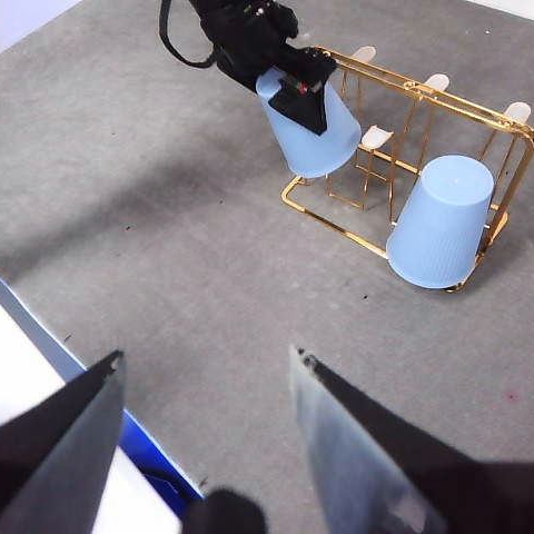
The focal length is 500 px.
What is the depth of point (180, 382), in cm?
51.4
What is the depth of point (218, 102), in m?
0.734
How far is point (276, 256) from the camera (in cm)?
57.9
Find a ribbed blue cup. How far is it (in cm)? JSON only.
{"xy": [432, 247], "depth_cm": 44.6}
